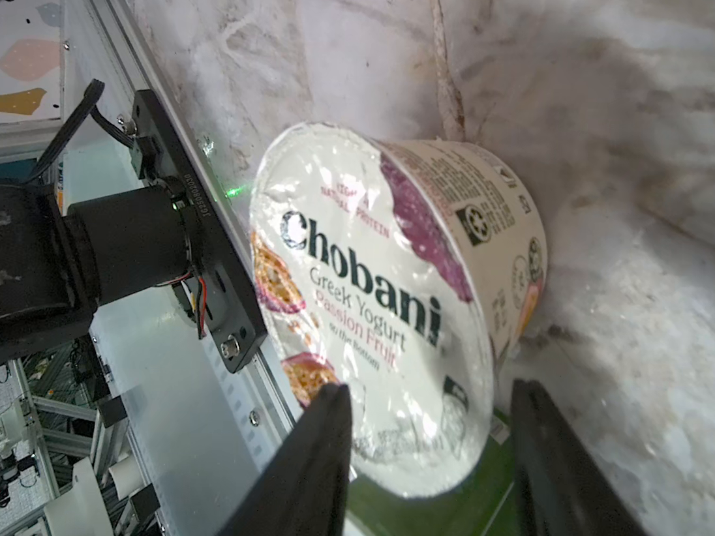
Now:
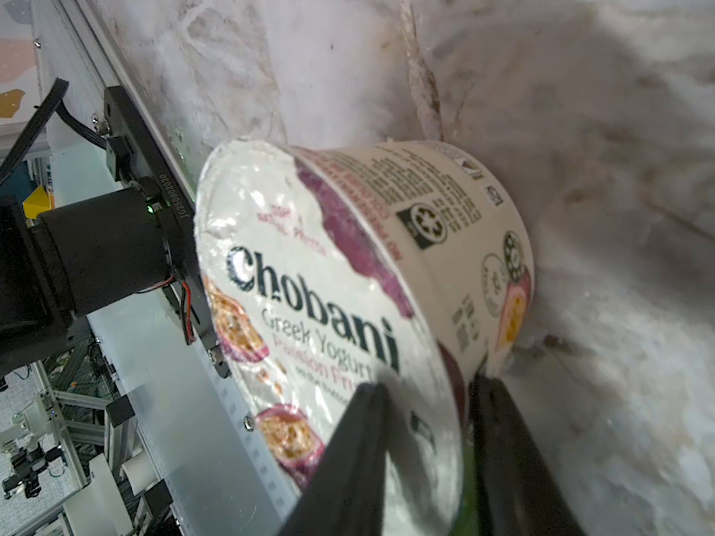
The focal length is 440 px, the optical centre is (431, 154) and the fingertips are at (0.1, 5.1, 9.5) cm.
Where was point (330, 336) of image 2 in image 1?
[370, 304]
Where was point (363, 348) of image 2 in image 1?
[402, 319]
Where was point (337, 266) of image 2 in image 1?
[397, 247]
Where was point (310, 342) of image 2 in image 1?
[350, 304]
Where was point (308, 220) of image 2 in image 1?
[375, 204]
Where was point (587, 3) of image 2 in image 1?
[597, 40]
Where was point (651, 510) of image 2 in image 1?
[639, 484]
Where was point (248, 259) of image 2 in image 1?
[302, 223]
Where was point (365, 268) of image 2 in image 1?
[428, 254]
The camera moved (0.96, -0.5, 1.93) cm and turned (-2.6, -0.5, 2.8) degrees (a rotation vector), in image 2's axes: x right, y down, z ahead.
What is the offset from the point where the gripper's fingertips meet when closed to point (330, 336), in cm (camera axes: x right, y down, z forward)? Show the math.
Same point in image 1: (370, 304)
Lens distortion: small
Without the rotation = (370, 304) rotated by (2.6, 0.5, -2.8) degrees = (382, 285)
Parallax in x = 382 - 330 = 52 px
Pixels from centre = 382 - 431 = -49 px
Depth = (focal length * move right - pixels from centre * move ahead) / parallax = (440 * 0.96 - (-49) * 1.93) / 52 = (422.4 - (-94.57)) / 52 = 516.97 / 52 = 9.9 cm
Right of the camera ≈ -2.3 cm
Down from the camera ≈ 3.8 cm
Offset = (right, down, depth) - fingertips = (-2.3, 3.8, 9.9) - (0.1, 5.1, 9.5) = (-2.4, -1.3, 0.4) cm
Between the fingers? maybe
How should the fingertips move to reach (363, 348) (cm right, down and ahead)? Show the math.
Same point in image 1: (402, 319)
Lens distortion: small
Without the rotation = (402, 319) rotated by (2.6, 0.5, -2.8) degrees = (414, 298)
Parallax in x = 414 - 363 = 51 px
Pixels from centre = 414 - 431 = -17 px
Depth = (focal length * move right - pixels from centre * move ahead) / parallax = (440 * 0.96 - (-17) * 1.93) / 51 = (422.4 - (-32.81)) / 51 = 455.21 / 51 = 8.9 cm
Right of the camera ≈ -1.4 cm
Down from the camera ≈ 3.7 cm
Offset = (right, down, depth) - fingertips = (-1.4, 3.7, 8.9) - (0.1, 5.1, 9.5) = (-1.5, -1.4, -0.6) cm
Between the fingers? maybe
